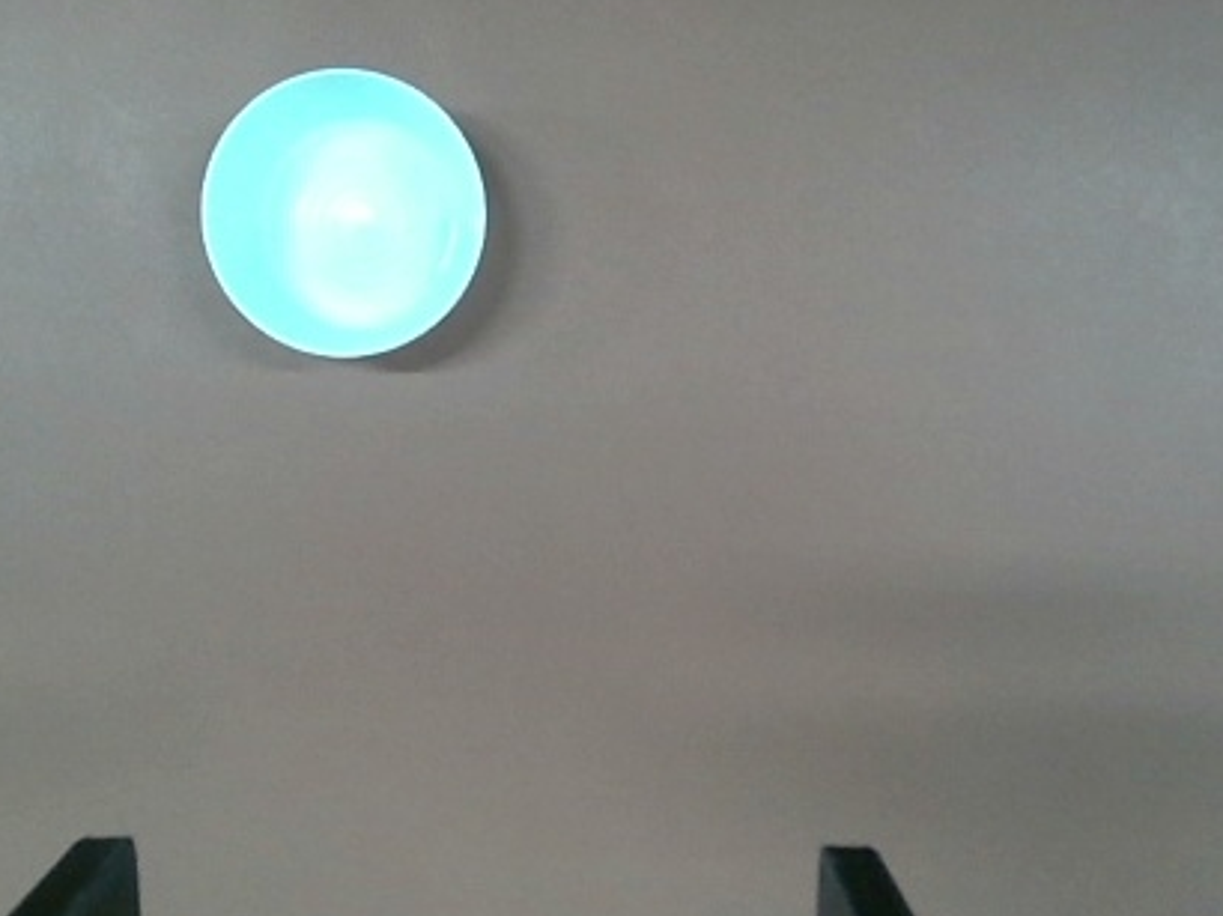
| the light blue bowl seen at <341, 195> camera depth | 51.9cm |
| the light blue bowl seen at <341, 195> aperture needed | 11.9cm |
